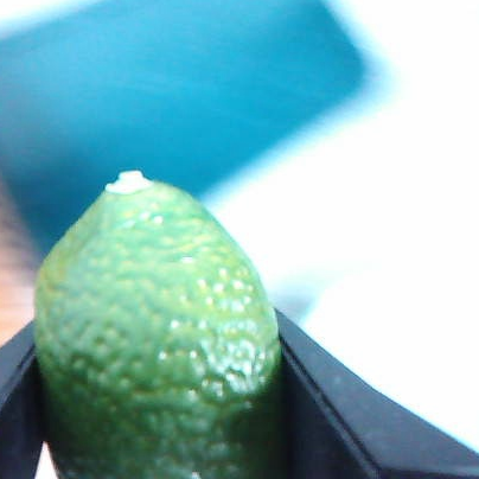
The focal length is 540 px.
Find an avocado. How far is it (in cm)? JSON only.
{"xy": [157, 325], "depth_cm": 8.4}
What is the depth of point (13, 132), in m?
0.31
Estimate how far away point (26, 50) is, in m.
0.32
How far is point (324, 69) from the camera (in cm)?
37.2
